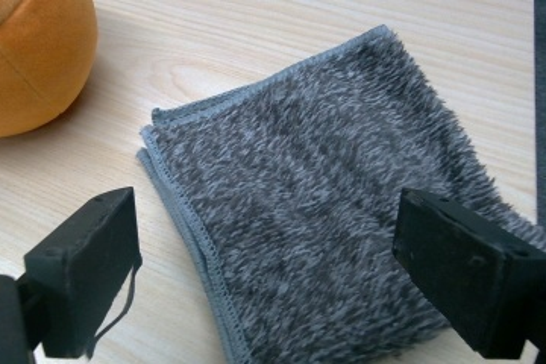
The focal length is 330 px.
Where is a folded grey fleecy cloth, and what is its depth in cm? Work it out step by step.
Position in the image: (326, 205)
Edges: (196, 266), (471, 145)
Size in pixels = √((471 − 196)² + (266 − 145)²) = 300 px
Actual size ≈ 13.3 cm
Depth = focal length × actual size / size in pixels = 330 × 13.3 / 300 = 14.6 cm
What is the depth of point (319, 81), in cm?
16.9
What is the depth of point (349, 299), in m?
0.116
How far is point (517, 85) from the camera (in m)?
0.204
